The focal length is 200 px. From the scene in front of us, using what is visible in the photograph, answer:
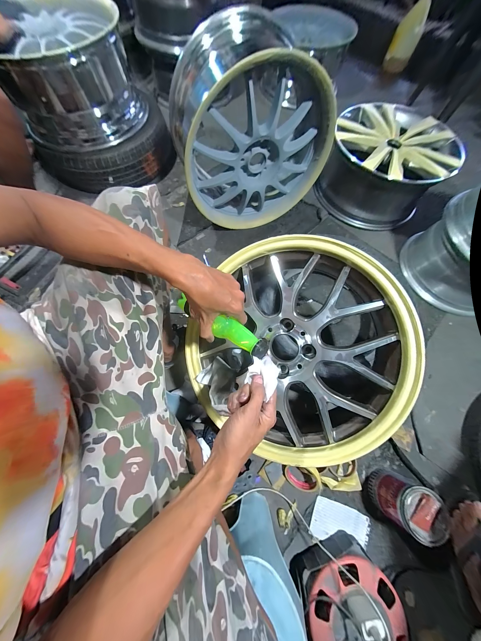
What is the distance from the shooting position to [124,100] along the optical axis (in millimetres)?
841

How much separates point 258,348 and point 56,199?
1.156 feet

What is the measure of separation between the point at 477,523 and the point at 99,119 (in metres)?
1.766

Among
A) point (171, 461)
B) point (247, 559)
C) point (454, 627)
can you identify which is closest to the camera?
point (171, 461)

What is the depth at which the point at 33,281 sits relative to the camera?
56.3 cm

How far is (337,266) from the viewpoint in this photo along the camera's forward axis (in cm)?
41.9

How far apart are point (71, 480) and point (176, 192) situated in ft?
3.569

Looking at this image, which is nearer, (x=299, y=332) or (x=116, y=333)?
(x=116, y=333)

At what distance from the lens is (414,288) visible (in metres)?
0.822

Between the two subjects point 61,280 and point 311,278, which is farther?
point 311,278

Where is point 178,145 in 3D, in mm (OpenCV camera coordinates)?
(-255, -719, 831)

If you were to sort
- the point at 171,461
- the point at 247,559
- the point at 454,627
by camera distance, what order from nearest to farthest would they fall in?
the point at 171,461 < the point at 247,559 < the point at 454,627

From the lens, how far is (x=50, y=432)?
207 mm

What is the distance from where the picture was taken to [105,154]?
2.691ft

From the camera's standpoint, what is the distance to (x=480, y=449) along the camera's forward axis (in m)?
0.565

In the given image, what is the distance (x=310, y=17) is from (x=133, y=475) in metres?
2.122

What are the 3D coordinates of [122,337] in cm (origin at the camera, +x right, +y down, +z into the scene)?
(-19.0, 2.7, 32.5)

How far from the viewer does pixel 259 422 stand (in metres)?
0.292

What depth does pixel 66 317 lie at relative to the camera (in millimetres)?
334

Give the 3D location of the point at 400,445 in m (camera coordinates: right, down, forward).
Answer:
(0.485, 0.379, 0.612)

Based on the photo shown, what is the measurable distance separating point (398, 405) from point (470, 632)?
2.223ft

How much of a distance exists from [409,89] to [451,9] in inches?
24.12
